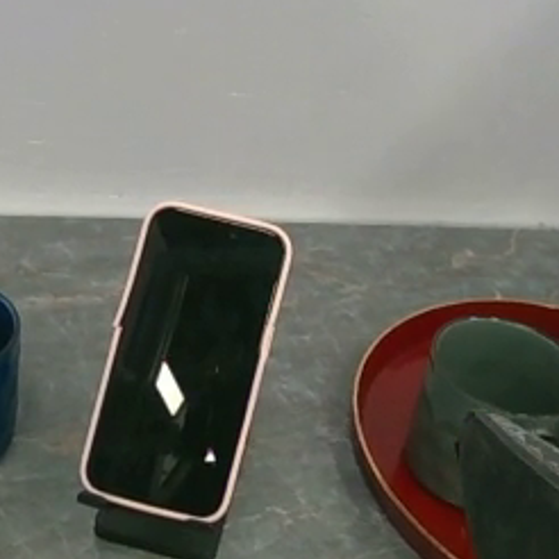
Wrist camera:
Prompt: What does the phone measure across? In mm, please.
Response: 75mm.

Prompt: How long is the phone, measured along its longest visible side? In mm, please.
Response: 150mm.

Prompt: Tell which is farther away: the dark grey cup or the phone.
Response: The dark grey cup.

